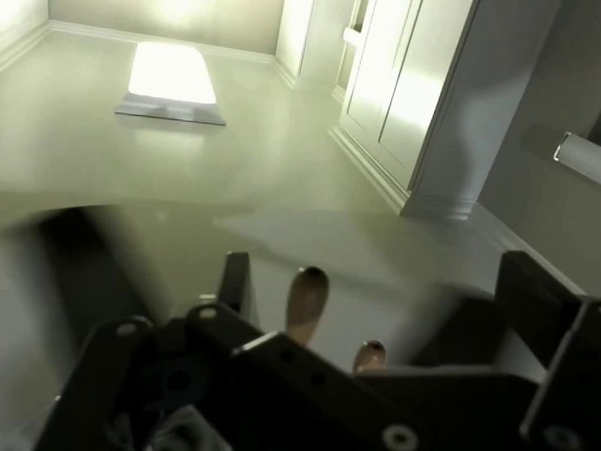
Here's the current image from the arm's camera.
> Quick one: depth of pixel (519, 84)? Roughly is fine.
Approximately 6 feet.
> Please compute the straight-line distance between pixel (261, 282) and pixel (447, 200). Roughly is fine.
Approximately 3 feet.
> Estimate the distance between the camera and pixel (495, 52). Roughly is fine.
Approximately 6 feet.
> Is pixel (506, 220) farther from the camera than pixel (509, 296), or is it the other way around?
Pixel (506, 220).
